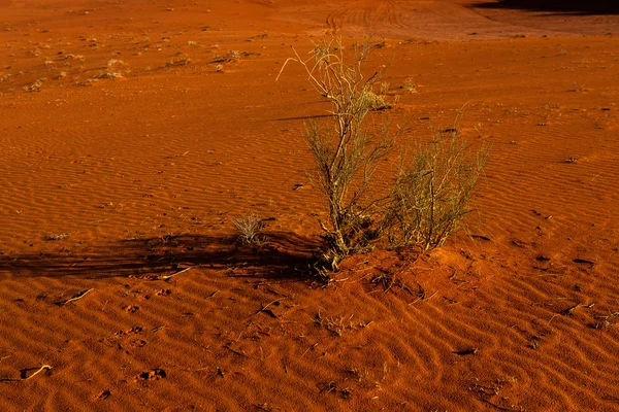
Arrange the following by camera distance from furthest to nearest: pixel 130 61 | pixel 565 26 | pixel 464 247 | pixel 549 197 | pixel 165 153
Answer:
pixel 565 26 > pixel 130 61 > pixel 165 153 > pixel 549 197 > pixel 464 247

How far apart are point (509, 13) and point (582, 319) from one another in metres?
41.4

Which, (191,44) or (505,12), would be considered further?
(505,12)

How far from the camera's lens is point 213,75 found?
21.8 m

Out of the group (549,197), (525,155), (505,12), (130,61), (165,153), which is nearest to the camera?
(549,197)

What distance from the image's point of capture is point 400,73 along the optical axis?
19.7m

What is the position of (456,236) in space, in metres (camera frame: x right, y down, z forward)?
(1.59, 0.33, 6.23)

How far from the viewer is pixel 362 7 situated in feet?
161

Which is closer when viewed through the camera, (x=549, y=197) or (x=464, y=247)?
(x=464, y=247)

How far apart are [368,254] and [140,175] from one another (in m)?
5.55

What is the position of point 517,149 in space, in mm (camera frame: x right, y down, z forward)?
(3503, -947, 9719)

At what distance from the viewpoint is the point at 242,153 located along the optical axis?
10.8 meters

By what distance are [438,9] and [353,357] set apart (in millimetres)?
45609

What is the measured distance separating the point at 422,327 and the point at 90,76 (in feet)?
69.5

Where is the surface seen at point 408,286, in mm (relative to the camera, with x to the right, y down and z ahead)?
(868, 714, 5082)

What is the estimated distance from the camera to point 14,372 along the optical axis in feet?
14.1

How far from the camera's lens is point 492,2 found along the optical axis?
48344 mm

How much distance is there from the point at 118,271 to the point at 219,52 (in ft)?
73.2

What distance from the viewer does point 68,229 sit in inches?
284

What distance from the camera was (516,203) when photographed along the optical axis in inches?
287

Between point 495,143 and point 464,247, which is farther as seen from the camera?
point 495,143

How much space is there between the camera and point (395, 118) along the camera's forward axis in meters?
12.5

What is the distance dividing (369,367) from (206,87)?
16.8 metres
